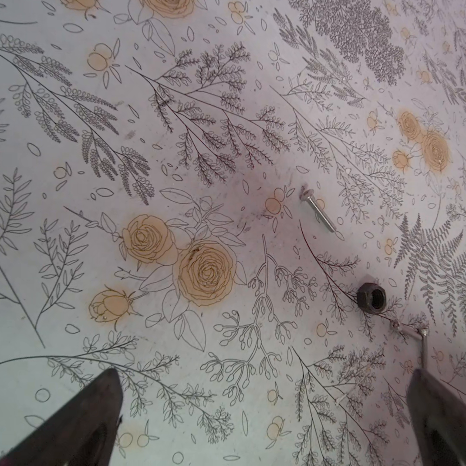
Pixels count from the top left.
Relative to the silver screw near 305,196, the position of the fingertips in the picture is lower.
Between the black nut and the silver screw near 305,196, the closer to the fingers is the silver screw.
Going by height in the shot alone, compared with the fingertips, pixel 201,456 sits lower.
